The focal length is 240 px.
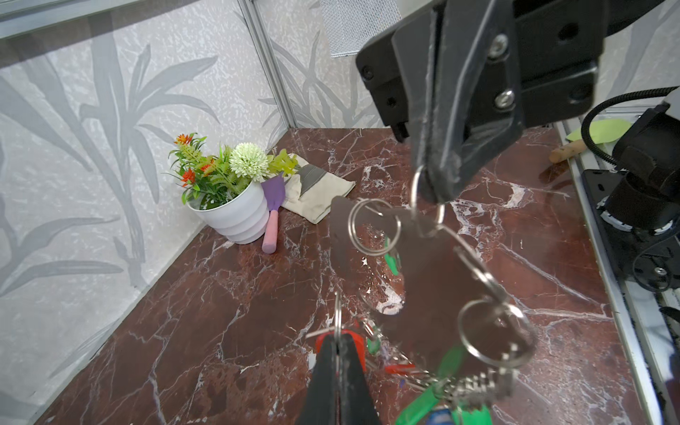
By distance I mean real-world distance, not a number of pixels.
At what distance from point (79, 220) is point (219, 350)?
1.043 ft

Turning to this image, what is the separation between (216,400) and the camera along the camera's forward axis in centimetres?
31.6

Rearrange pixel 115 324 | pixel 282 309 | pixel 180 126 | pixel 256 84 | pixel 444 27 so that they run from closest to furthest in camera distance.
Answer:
1. pixel 444 27
2. pixel 282 309
3. pixel 115 324
4. pixel 180 126
5. pixel 256 84

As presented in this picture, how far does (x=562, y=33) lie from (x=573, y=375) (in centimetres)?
32.4

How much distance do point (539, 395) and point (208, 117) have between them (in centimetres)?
75.1

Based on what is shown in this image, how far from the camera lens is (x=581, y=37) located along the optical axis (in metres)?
0.10

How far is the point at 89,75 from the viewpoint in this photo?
1.296ft

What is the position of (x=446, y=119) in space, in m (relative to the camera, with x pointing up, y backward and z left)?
(0.028, -0.078, -0.035)

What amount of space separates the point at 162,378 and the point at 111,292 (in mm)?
215

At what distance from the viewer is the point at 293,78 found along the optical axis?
0.74 meters

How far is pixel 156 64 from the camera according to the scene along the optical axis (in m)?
0.48

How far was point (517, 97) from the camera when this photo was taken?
0.350ft

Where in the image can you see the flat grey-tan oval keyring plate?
(431, 265)

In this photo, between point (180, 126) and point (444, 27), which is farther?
point (180, 126)

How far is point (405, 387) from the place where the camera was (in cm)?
28.2

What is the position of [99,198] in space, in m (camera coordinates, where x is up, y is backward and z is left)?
(0.022, -0.423, 0.425)

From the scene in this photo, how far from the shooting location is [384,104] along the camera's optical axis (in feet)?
0.49
